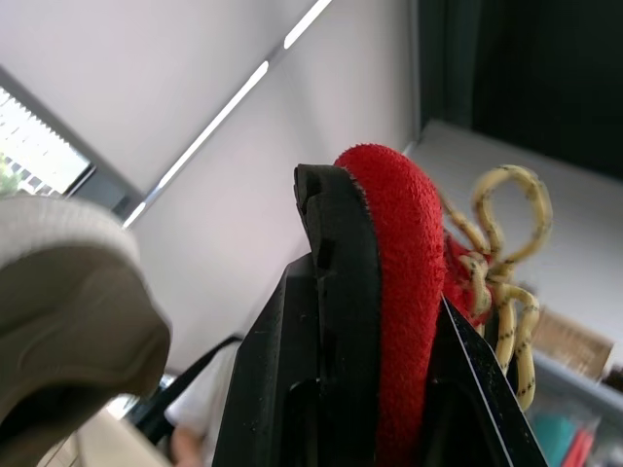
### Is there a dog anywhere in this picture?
no

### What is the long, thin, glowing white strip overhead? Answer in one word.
light

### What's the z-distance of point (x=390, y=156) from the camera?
Estimated at 7.3 cm.

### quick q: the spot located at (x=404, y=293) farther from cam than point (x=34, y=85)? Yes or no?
no

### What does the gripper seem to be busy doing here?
picking up a shoe

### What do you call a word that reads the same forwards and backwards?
a palindrome

